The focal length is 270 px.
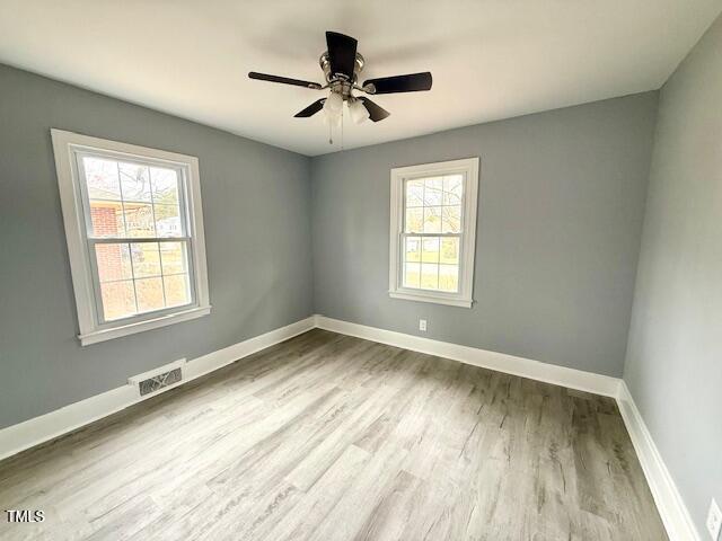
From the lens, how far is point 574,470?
1646 millimetres

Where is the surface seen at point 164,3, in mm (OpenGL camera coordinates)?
(-899, 1218, -1255)

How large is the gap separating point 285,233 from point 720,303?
3.57m

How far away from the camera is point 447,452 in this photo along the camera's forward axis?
5.90ft

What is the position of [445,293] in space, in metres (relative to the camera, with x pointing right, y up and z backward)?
(0.94, -0.26, -3.07)

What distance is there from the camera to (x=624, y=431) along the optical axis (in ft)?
6.45

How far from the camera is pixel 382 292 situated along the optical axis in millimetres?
3498

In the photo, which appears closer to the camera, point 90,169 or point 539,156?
point 90,169

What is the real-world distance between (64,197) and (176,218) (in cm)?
75

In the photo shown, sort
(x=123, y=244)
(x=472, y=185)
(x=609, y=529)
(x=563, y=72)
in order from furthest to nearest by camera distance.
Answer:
1. (x=472, y=185)
2. (x=123, y=244)
3. (x=563, y=72)
4. (x=609, y=529)

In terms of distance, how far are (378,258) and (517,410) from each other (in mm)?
2084

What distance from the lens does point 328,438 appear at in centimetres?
192

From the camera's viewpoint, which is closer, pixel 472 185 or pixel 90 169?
pixel 90 169

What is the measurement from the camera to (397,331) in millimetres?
3443

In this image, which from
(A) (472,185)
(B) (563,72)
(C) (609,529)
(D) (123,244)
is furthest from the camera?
(A) (472,185)

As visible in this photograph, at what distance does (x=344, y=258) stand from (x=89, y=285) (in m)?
2.51

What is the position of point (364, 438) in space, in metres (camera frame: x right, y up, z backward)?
(0.03, -1.18, -1.92)

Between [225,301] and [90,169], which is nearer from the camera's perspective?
[90,169]

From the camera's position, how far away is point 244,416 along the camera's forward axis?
7.07 ft

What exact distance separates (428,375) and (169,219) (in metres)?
2.88

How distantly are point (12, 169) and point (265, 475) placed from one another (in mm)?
2451

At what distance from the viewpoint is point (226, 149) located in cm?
287

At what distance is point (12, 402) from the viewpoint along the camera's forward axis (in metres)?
1.77
